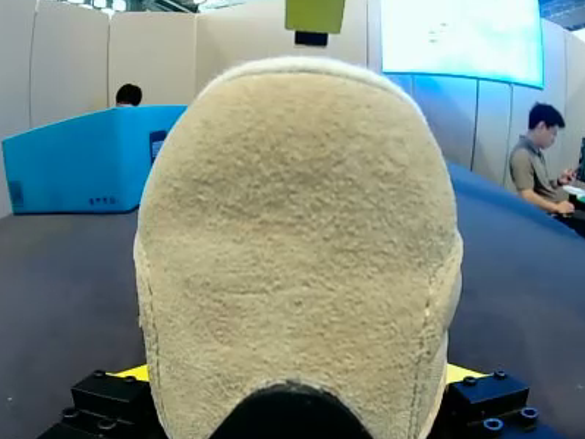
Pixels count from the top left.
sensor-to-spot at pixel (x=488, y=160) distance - 6.2 ft
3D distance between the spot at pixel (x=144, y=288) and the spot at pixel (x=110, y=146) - 1.2 ft
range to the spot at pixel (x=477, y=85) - 5.7 ft
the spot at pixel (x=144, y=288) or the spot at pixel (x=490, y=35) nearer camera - the spot at pixel (x=144, y=288)
